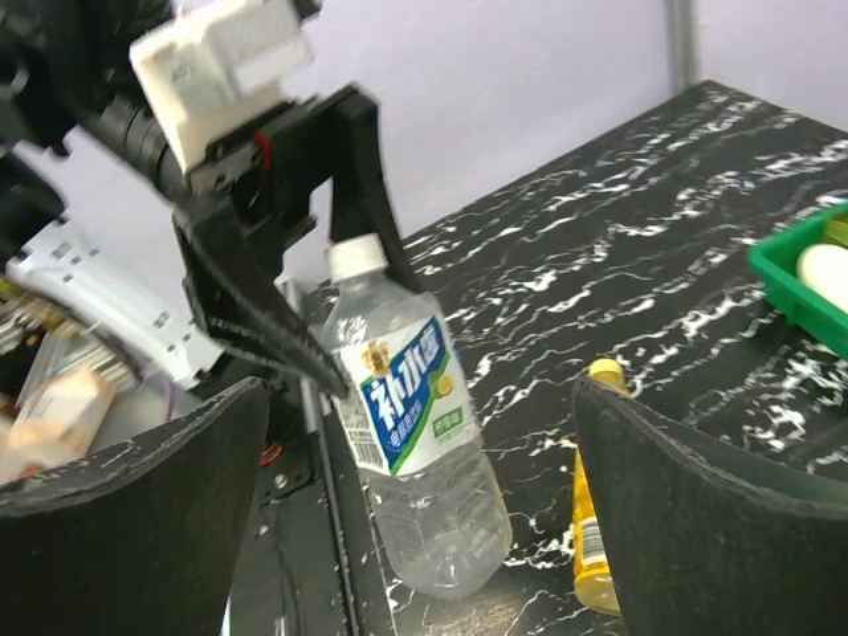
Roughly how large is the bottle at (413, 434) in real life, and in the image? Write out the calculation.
Actual span ≈ 21.3 cm
Opposite edges: (349, 241), (467, 594)
Apparent span = √((467 − 349)² + (594 − 241)²) = 372 px
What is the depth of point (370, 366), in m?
0.255
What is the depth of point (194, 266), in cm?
22.4
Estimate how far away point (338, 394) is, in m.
0.269
